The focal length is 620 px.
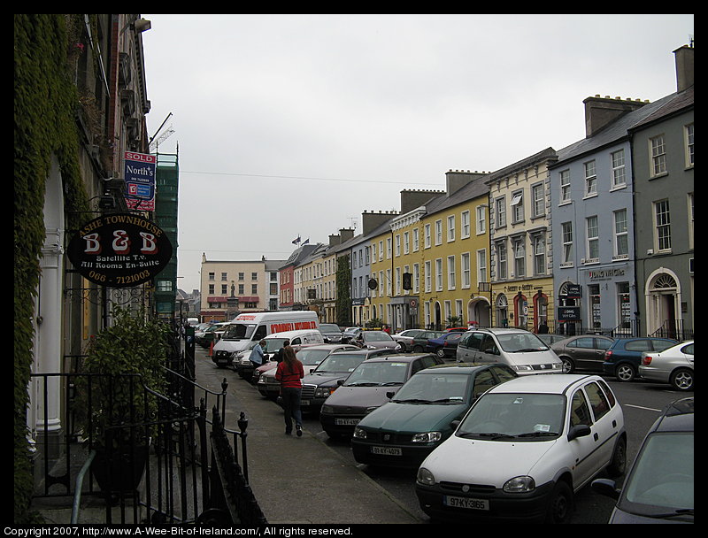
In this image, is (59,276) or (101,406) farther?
(59,276)

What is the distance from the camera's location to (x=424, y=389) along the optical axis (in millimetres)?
10258

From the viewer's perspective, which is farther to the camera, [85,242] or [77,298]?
[77,298]

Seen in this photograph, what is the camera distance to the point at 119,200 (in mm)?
14484

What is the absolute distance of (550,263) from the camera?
3291 cm

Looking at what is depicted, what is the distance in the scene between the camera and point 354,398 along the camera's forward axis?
11523mm

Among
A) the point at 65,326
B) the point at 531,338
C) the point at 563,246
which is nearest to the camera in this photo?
the point at 65,326

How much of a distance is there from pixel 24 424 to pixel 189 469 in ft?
11.4

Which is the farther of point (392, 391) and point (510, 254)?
point (510, 254)

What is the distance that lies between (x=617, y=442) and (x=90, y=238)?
24.0ft

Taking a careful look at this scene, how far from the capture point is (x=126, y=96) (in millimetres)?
19000

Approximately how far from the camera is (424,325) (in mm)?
47750

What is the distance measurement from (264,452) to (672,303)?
2124 centimetres

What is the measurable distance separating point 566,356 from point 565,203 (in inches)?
477

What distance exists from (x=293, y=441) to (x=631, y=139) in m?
23.0

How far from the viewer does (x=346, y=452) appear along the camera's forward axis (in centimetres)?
1059

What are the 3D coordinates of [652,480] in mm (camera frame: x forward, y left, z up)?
(5027, -2411, -1711)

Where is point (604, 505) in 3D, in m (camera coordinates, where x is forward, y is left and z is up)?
(7.23, -2.90, -2.75)

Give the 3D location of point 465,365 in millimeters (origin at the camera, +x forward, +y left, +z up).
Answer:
(11117, -1982, -1714)

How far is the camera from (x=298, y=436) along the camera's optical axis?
11.7m

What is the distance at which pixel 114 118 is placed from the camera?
1505cm

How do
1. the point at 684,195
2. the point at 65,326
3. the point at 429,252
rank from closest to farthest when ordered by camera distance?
the point at 65,326, the point at 684,195, the point at 429,252

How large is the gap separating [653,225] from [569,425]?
71.4ft
